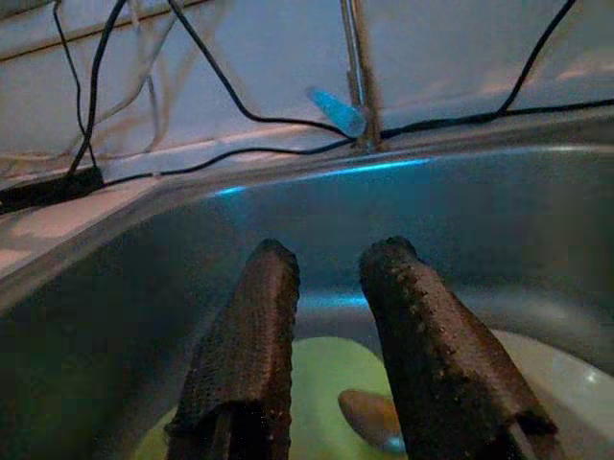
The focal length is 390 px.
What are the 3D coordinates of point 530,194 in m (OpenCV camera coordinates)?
(0.196, -0.028, 0.337)

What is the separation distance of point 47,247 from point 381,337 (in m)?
0.381

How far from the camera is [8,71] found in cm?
50.9

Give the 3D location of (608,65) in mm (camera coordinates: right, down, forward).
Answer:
(298, -158, 378)

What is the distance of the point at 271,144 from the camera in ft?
1.565

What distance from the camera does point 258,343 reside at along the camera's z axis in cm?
6.4

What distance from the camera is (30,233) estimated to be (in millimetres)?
418

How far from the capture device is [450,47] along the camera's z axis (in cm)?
40.3

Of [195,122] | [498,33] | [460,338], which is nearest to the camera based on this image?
[460,338]

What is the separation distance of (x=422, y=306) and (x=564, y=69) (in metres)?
0.434

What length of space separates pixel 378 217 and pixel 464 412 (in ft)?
1.128

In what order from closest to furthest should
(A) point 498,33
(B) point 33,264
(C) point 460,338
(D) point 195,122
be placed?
1. (C) point 460,338
2. (B) point 33,264
3. (A) point 498,33
4. (D) point 195,122

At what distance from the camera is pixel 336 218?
0.408m

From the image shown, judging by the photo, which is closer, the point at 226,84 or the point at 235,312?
the point at 235,312

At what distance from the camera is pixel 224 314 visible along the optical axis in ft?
0.237

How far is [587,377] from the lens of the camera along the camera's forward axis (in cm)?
29.7

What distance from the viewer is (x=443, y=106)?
42.6 cm

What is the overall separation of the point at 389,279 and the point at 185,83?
1.510ft

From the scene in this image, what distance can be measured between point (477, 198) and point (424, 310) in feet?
1.060

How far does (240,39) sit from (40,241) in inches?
11.80

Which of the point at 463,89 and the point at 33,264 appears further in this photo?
the point at 463,89

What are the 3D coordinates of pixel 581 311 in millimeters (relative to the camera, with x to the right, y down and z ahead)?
(237, 74, 329)

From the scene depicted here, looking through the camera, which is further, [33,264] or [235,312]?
[33,264]
